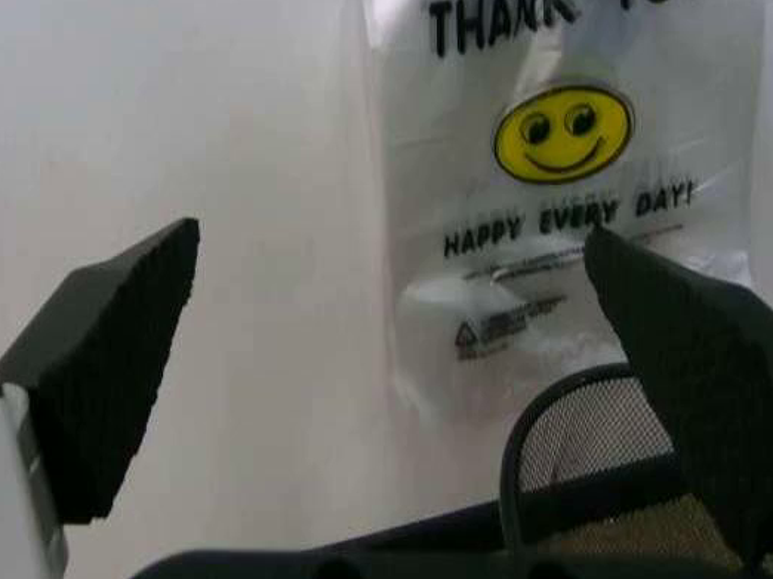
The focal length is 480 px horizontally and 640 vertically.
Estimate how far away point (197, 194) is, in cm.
39.0
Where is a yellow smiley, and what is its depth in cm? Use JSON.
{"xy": [566, 132], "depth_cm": 39.5}
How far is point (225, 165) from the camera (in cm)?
38.8
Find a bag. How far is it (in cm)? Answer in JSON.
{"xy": [563, 68], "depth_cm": 38.3}
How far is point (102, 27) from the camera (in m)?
0.350
